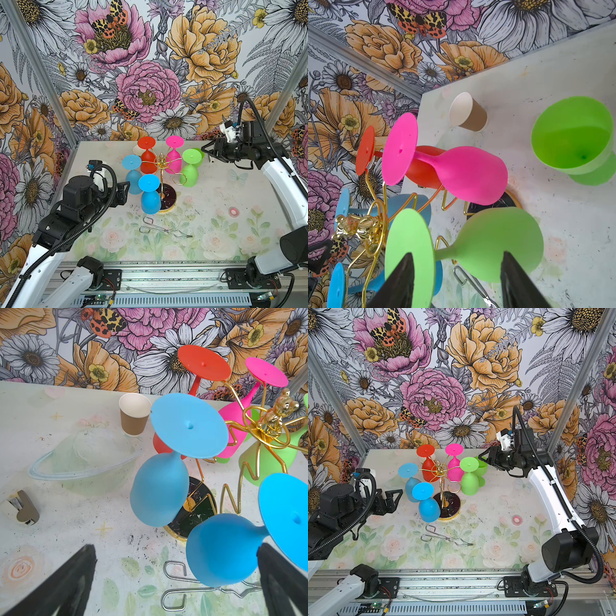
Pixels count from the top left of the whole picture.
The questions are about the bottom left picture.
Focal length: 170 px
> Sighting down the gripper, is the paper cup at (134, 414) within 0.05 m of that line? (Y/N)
N
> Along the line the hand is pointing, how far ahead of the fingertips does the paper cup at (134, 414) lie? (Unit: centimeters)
about 38.9 cm
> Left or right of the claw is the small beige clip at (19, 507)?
left
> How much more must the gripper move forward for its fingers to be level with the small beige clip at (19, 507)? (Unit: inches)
about 7.6 in
